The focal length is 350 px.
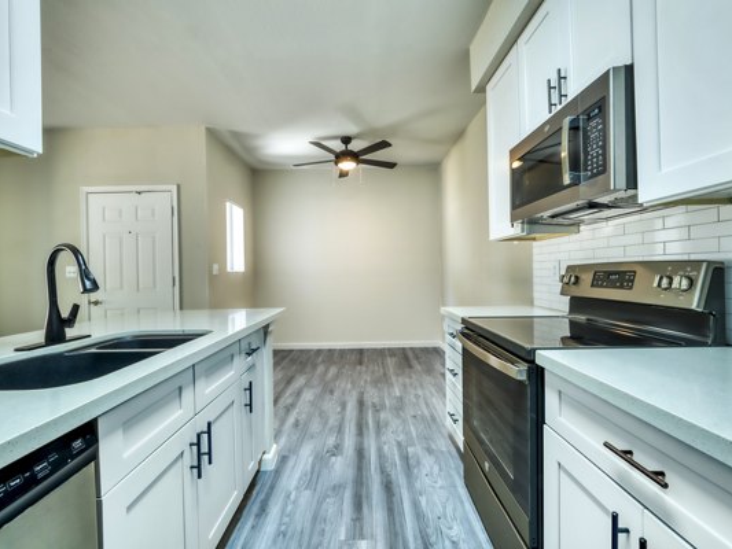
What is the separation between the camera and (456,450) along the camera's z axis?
7.39 feet

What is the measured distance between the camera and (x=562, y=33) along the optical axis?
4.60ft

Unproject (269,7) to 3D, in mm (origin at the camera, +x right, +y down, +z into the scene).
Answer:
(-561, -1554, 2057)

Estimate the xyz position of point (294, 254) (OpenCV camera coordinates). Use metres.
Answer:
(-1.07, -0.30, 5.30)

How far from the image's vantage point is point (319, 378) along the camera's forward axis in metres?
3.88

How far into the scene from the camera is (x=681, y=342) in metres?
1.11

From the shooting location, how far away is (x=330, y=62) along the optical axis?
2.61 metres

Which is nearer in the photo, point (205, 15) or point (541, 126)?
point (541, 126)

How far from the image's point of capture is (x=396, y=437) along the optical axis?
248 centimetres

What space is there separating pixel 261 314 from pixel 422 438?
140cm

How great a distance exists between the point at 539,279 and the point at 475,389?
103 cm

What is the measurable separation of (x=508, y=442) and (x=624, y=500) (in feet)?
1.74

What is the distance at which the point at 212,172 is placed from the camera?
3859 millimetres

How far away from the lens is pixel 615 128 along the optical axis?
107 centimetres

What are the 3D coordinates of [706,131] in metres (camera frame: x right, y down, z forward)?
(0.81, -0.34, 0.84)

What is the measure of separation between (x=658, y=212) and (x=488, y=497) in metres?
1.32

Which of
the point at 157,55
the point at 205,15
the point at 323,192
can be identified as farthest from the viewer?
the point at 323,192

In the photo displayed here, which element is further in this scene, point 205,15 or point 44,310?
point 44,310

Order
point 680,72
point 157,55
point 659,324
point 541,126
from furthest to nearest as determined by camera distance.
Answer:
1. point 157,55
2. point 541,126
3. point 659,324
4. point 680,72

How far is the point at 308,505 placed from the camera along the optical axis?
1771mm

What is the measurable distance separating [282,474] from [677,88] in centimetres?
236

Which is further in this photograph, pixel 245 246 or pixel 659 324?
pixel 245 246

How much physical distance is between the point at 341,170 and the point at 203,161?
1451mm
